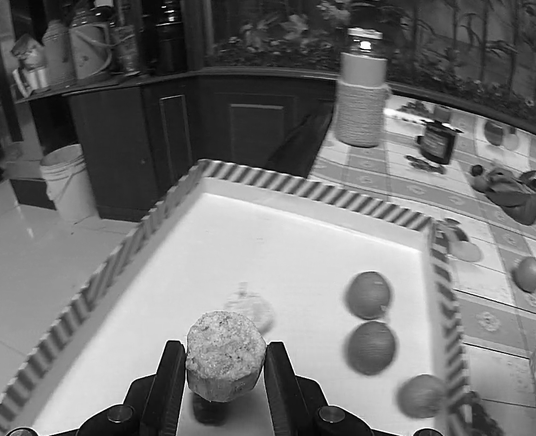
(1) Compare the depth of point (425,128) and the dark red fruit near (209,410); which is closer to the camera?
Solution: The dark red fruit near (209,410)
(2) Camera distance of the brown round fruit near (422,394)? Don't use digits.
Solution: One hundred fifty-two millimetres
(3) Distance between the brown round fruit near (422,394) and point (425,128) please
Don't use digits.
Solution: Four hundred fifty-five millimetres
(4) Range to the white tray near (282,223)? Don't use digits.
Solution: Two hundred ninety-nine millimetres
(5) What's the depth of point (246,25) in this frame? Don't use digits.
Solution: One thousand two hundred fifty-six millimetres
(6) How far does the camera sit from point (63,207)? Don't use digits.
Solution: One thousand six hundred thirteen millimetres
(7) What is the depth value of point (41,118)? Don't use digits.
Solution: One thousand five hundred twenty-four millimetres
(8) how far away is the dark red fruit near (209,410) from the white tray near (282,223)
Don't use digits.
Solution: One hundred eighty-four millimetres
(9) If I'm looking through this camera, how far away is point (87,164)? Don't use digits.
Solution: One thousand four hundred ninety-four millimetres
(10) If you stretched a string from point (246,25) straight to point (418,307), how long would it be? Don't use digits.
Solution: One thousand three hundred sixty-nine millimetres
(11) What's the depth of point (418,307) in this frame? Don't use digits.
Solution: Two hundred thirty-three millimetres
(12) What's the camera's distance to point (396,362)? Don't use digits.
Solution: One hundred ninety-one millimetres
